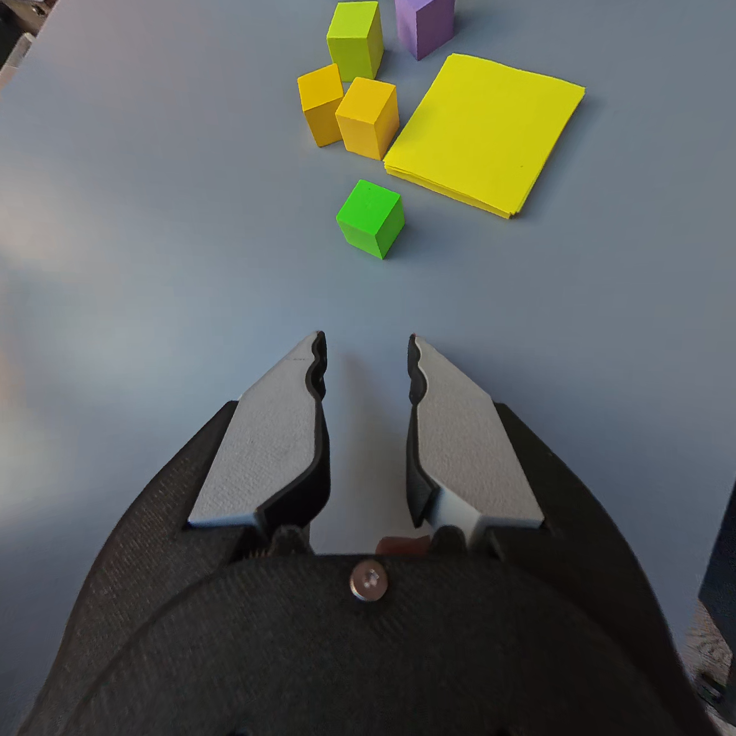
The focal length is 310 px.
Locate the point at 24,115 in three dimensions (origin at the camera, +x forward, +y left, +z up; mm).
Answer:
(267, 298, 219)

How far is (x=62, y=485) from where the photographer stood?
7.63 inches

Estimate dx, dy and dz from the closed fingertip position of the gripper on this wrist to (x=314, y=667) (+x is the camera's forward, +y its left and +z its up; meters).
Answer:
(-0.112, 0.007, -0.054)

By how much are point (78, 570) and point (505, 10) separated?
16.70 inches

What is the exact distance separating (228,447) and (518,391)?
13.1 cm

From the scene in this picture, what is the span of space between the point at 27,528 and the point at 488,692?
0.924ft

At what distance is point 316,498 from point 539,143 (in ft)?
0.662

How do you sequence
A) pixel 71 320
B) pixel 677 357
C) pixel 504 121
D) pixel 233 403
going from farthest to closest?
pixel 71 320, pixel 504 121, pixel 677 357, pixel 233 403

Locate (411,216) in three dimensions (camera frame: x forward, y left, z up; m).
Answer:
(0.179, -0.025, 0.088)

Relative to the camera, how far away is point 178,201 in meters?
0.216

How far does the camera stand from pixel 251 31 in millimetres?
231

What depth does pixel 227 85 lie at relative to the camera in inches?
8.89

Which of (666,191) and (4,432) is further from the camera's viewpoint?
(4,432)

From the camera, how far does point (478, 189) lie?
16.5cm

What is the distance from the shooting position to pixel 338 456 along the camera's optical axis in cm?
16.3

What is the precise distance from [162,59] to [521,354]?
0.349 m

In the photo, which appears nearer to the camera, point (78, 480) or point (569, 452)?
point (569, 452)

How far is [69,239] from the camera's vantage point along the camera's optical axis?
0.756ft

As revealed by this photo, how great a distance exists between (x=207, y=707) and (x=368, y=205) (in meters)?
0.174

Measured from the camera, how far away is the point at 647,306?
14.6 cm

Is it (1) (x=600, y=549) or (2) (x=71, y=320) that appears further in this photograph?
(2) (x=71, y=320)

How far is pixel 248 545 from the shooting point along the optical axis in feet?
0.198

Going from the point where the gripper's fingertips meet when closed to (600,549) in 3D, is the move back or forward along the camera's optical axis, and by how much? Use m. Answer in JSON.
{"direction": "back", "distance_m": 0.095}

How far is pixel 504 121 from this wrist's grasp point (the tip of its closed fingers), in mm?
142

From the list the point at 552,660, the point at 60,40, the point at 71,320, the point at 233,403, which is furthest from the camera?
the point at 60,40

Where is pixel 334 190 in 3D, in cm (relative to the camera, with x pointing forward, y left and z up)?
(19.3, 2.1, 11.1)

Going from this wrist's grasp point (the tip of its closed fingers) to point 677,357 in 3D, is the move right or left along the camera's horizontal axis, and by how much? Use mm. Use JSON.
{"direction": "right", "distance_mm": 141}
